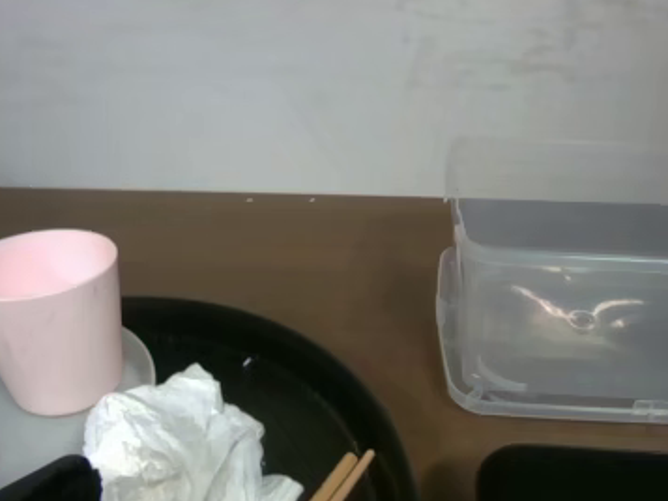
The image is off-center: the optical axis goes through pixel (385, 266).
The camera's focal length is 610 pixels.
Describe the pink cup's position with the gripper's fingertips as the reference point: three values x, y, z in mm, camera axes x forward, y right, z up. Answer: (237, -206, 27)
